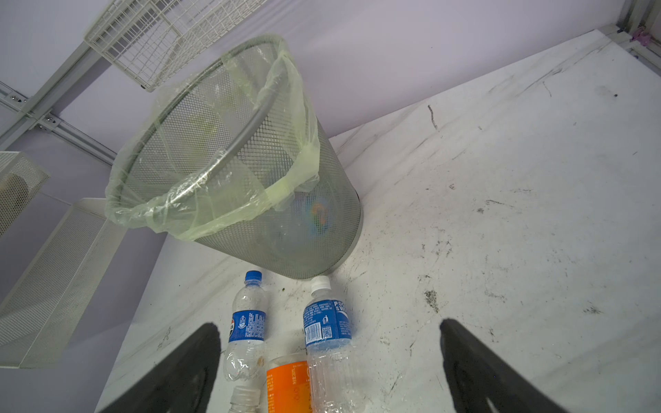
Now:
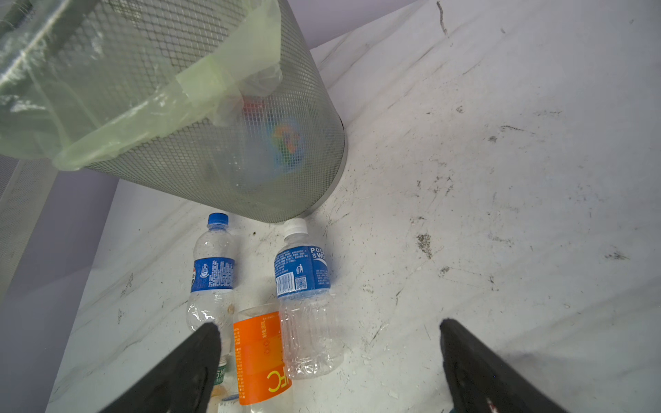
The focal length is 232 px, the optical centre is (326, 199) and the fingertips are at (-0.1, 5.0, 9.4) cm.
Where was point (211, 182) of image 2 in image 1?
[258, 246]
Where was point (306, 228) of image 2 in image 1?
[329, 284]
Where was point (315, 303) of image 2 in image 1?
[339, 353]
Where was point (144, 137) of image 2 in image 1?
[238, 221]
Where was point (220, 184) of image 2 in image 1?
[266, 248]
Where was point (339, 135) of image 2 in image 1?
[356, 206]
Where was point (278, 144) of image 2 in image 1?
[313, 218]
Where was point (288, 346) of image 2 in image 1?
[316, 391]
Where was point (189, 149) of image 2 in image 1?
[255, 225]
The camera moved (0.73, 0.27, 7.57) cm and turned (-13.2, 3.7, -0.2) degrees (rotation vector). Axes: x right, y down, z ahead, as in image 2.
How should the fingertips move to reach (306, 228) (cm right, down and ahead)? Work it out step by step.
Same point in image 1: (329, 284)
Lens distortion: small
With the camera's turn undone = (329, 284) rotated by (13.2, -3.7, 0.2) degrees = (314, 227)
Disparity in x = 314 - 306 = 8 px, too small to triangulate
Depth by eye ≈ 31.0 cm
Right of the camera ≈ -2.7 cm
Down from the camera ≈ 3.5 cm
Offset = (right, down, depth) - fingertips = (-2.7, 3.5, 31.0) - (-0.1, 5.0, 9.4) = (-2.6, -1.5, 21.6) cm
Is that point where the fingertips would close? no
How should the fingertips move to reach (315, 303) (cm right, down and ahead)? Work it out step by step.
Same point in image 1: (339, 353)
Lens distortion: small, but non-square pixels can throw off triangulation
Depth by eye ≈ 28.4 cm
Right of the camera ≈ -1.3 cm
Down from the camera ≈ 11.9 cm
Offset = (right, down, depth) - fingertips = (-1.3, 11.9, 28.4) - (-0.1, 5.0, 9.4) = (-1.2, 6.9, 19.0) cm
Is that point where the fingertips would close? no
